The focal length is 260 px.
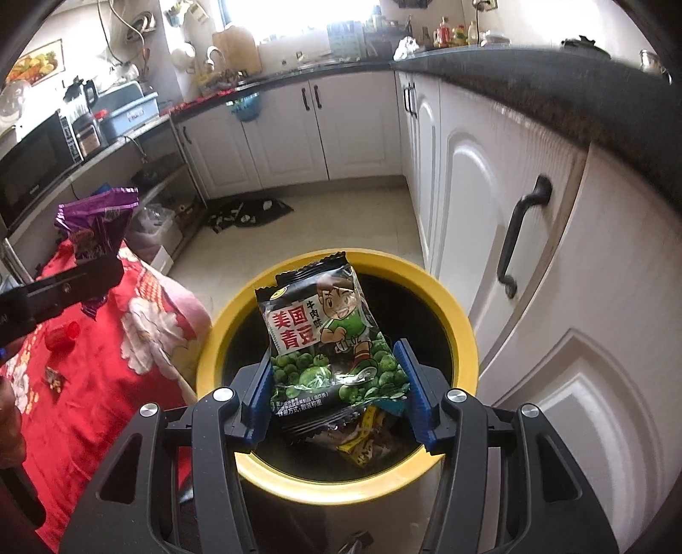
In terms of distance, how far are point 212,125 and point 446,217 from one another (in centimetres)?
137.1

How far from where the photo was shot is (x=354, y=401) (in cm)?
8.7

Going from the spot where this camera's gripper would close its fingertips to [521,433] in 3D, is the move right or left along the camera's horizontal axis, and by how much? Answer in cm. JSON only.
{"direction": "right", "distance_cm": 5.1}

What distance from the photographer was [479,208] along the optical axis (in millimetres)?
296

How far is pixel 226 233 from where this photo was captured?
1.390 m

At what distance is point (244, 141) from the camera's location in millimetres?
1244

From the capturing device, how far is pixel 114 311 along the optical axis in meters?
0.228

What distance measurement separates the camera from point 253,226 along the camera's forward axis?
138.2 centimetres

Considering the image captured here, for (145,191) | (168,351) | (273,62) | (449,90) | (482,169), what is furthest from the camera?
(273,62)

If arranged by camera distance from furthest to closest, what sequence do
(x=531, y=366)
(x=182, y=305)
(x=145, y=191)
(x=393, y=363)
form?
(x=145, y=191), (x=182, y=305), (x=531, y=366), (x=393, y=363)

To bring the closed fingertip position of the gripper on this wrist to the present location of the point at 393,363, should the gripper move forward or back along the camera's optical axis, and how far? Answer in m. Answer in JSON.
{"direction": "back", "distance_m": 0.035}

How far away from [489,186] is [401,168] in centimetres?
117.2

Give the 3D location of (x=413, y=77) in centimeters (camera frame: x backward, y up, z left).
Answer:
(-61.2, 63.1, -23.2)

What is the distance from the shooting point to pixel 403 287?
0.286 metres

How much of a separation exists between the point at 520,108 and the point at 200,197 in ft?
5.753

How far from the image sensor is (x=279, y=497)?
0.140m

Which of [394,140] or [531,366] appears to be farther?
[394,140]

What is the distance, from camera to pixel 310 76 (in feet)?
3.167

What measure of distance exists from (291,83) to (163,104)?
0.866m

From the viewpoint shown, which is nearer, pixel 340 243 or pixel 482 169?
pixel 482 169

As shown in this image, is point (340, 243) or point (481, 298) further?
point (340, 243)

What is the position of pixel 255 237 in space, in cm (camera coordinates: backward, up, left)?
(-130.2, 22.0, 43.7)

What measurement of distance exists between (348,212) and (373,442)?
1.155 meters

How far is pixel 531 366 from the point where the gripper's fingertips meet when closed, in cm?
17.0

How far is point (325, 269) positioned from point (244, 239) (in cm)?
130.3

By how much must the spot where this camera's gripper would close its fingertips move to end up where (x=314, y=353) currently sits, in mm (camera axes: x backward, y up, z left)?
(29, 8, 11)

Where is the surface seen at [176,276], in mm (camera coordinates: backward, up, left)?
(-1199, 19, 865)
